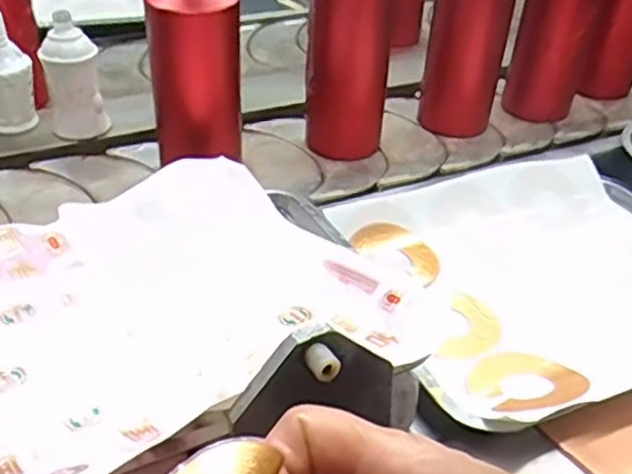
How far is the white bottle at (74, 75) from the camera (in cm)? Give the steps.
Endpoints: (59, 9), (85, 139)
Actual size ≈ 13.7 cm
Size in pixels = √((85 − 59)² + (139 − 9)²) = 133 px
Focal length ≈ 700 px
Distance from the camera = focal length × actual size ÷ size in pixels = 700 × 13.7 ÷ 133 = 72.1 cm
